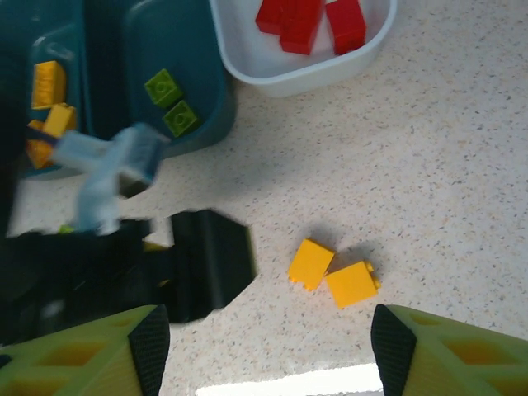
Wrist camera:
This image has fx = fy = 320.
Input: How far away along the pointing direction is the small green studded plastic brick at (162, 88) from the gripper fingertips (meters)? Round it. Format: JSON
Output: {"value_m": 0.34}
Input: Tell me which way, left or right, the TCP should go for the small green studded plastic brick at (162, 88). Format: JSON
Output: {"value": "left"}
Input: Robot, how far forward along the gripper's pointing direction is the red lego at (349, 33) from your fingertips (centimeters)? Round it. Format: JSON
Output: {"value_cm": 28}
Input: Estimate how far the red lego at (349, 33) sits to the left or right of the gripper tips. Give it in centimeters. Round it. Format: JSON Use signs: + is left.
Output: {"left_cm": -8}
